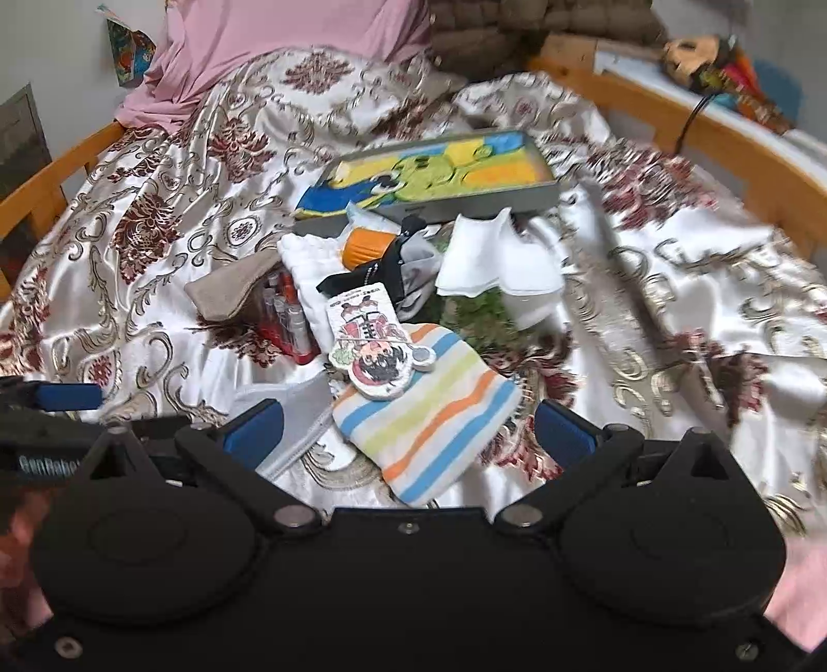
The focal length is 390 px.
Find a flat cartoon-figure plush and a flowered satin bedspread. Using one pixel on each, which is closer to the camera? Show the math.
Flat cartoon-figure plush: pixel (372, 352), depth ≈ 29.0 cm
Flowered satin bedspread: pixel (154, 248), depth ≈ 49.1 cm
Compare the depths: 29.0 < 49.1
Closer: flat cartoon-figure plush
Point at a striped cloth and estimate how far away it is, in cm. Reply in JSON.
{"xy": [428, 419], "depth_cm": 27.7}
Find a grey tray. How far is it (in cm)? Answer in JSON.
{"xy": [480, 206], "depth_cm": 50.7}
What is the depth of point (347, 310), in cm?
30.7
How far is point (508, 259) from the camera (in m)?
0.34
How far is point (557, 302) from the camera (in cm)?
32.6
